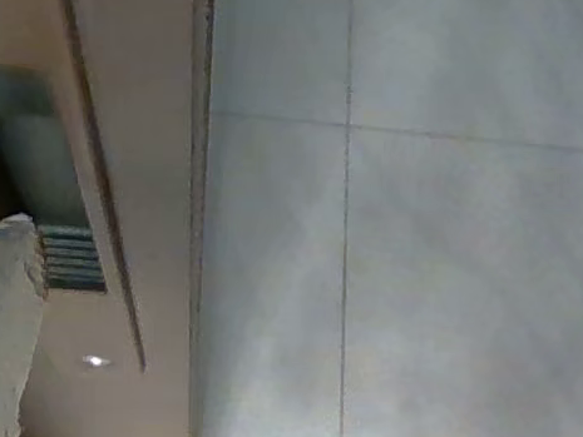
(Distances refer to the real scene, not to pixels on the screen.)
The distance of point (361, 322) from point (456, 390) is about 0.19 m.
In the real scene, point (430, 56) and point (464, 279) are separated by 0.43 m, point to point.
In terms of distance to the camera, between point (456, 390) and point (326, 21) the larger belongs to point (326, 21).
